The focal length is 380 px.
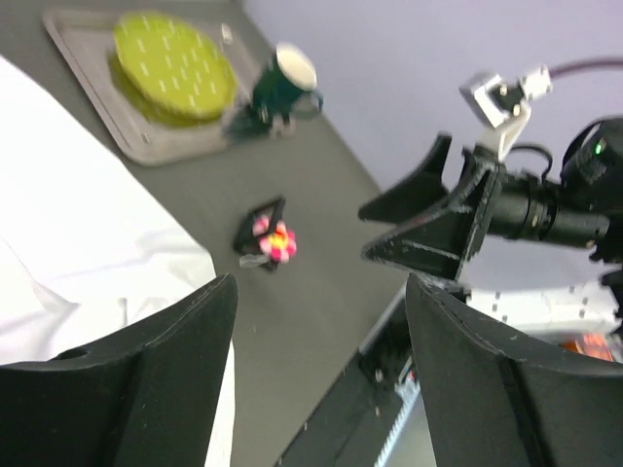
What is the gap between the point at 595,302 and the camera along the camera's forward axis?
1.665ft

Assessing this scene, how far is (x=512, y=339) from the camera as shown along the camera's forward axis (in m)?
0.084

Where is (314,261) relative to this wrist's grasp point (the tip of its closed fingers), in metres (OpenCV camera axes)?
(-0.004, 0.025, 0.475)

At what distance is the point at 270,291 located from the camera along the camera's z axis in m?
0.546

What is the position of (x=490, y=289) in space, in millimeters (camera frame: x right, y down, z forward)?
(395, 126, 860)

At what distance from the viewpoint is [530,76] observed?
29.6 cm

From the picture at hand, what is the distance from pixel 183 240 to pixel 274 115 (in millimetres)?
311

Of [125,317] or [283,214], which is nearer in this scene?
[125,317]

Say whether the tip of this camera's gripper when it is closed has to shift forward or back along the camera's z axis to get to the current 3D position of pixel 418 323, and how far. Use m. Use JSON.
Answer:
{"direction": "back", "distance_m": 0.021}

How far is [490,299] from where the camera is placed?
21.25 inches

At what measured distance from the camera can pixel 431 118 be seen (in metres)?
0.742

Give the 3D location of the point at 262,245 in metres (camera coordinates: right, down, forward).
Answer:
(-0.076, 0.016, 0.537)

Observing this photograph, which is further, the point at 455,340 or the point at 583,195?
the point at 583,195

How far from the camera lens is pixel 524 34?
0.607 metres

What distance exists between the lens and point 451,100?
0.709 metres

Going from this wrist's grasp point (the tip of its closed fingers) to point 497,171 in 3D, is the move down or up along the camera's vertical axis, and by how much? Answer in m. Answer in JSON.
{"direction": "up", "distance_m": 0.064}

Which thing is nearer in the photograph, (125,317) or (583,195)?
(583,195)

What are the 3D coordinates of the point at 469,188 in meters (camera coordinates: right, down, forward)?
(0.112, -0.033, 0.276)

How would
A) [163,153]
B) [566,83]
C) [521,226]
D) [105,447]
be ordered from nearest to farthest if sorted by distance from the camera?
[105,447] → [521,226] → [163,153] → [566,83]

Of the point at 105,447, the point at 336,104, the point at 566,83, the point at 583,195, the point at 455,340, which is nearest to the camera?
the point at 105,447

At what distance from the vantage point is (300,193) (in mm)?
675

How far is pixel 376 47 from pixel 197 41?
337mm

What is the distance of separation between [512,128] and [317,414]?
1.352 ft

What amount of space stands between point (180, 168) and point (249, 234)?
139mm

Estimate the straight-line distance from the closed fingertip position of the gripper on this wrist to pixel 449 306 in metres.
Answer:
0.056

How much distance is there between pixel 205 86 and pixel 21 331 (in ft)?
1.485

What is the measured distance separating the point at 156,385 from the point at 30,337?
0.351 metres
